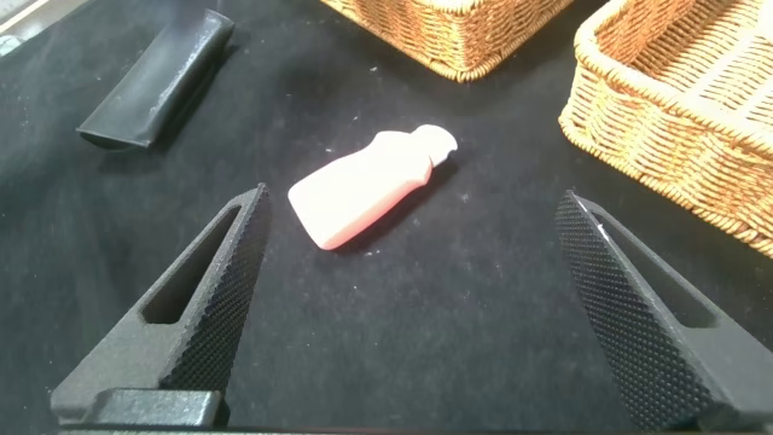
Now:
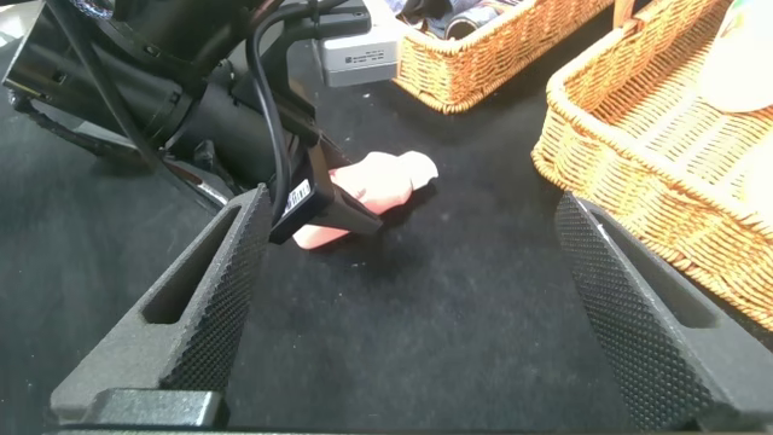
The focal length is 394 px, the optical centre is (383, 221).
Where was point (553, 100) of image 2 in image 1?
[583, 55]
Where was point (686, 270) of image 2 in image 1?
[752, 242]
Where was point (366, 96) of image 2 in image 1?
[373, 69]
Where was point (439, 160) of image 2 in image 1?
[456, 133]
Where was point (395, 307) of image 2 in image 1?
[414, 298]
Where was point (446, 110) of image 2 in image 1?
[460, 78]
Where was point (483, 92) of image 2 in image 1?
[501, 54]
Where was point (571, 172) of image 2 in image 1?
[607, 136]
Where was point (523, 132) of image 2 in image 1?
[548, 96]
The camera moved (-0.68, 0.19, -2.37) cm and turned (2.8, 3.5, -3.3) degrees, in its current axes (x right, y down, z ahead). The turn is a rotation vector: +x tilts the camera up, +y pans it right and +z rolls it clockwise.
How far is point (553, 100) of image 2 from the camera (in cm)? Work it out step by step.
In image 1: (583, 55)
Lens distortion: small
Corrected for the turn = (583, 55) rotated by (-2.8, -3.5, 3.3) degrees = (559, 92)
Disparity in y = 92 - 100 = -8 px, too small to triangulate
Depth by eye: about 24.9 cm
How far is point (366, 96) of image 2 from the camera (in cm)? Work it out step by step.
In image 1: (373, 69)
Lens distortion: small
Corrected for the turn = (373, 69) rotated by (-2.8, -3.5, 3.3) degrees = (357, 89)
Disparity in x = 357 - 366 = -9 px, too small to triangulate
Depth by eye: about 37.2 cm
